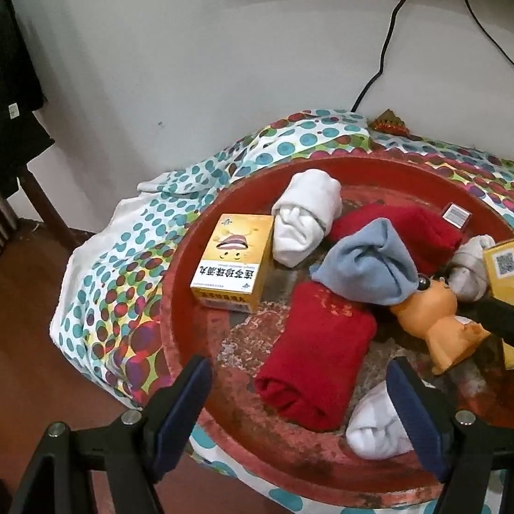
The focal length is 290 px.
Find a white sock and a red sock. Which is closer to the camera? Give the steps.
White sock: pixel (306, 210), depth: about 22.8 cm
Red sock: pixel (306, 378), depth: about 14.2 cm
Comparison: 14.2 < 22.8
Closer: red sock
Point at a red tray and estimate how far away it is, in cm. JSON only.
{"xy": [308, 464], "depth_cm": 15.2}
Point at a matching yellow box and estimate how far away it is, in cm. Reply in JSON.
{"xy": [231, 271], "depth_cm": 21.1}
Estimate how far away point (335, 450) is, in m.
0.157
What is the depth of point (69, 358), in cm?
36.2
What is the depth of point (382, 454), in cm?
12.7
